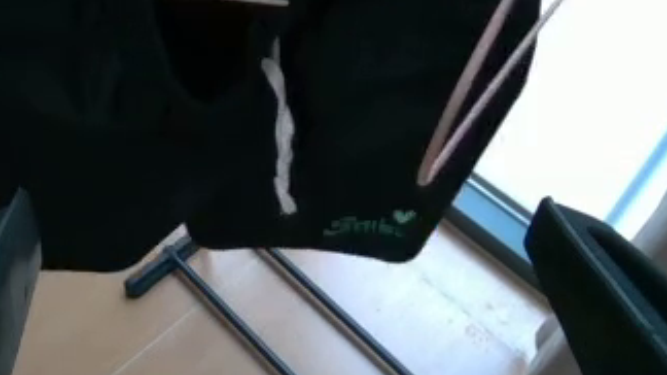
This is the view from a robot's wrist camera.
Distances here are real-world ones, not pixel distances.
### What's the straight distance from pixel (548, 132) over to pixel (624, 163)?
Around 0.15 m, point to point.

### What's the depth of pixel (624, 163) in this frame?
1.15 m from the camera.

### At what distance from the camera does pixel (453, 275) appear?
1.35 m from the camera.

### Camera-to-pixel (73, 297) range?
1.29 m.

